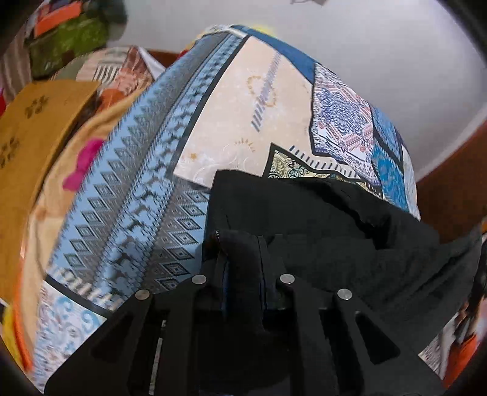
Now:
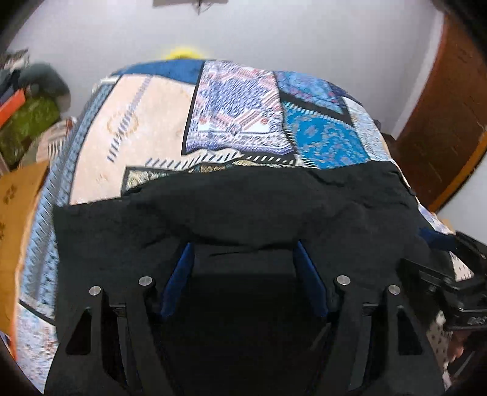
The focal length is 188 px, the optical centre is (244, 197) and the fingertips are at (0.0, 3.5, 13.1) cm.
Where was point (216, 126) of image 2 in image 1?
[331, 137]
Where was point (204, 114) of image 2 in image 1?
[320, 119]
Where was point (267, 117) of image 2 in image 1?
[364, 146]
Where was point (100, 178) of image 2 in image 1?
[241, 142]
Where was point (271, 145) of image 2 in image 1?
[365, 173]
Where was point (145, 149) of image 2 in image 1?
[286, 132]
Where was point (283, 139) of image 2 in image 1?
[371, 171]
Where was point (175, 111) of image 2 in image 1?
[301, 103]
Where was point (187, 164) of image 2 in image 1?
[319, 165]
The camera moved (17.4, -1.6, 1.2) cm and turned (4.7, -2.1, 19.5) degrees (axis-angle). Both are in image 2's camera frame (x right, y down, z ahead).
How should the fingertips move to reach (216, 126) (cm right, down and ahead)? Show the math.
Same point in image 1: (331, 137)
Lens distortion: too large to triangulate
Depth: about 29.2 cm
Right of the camera: about -4.6 cm
Down from the camera: about -11.6 cm
From the fingertips = (right, down, depth) - fingertips = (-4.6, -11.6, 29.2) - (0.0, 3.5, 13.1) = (-4.6, -15.1, 16.1) cm
Between the fingers? no
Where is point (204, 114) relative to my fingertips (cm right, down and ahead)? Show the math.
Same point in image 1: (320, 119)
Lens distortion: too large to triangulate
Depth: about 30.3 cm
Right of the camera: about -7.1 cm
Down from the camera: about -14.6 cm
From the fingertips = (right, down, depth) - fingertips = (-7.1, -14.6, 30.3) - (0.0, 3.5, 13.1) = (-7.1, -18.1, 17.2) cm
Between the fingers? no
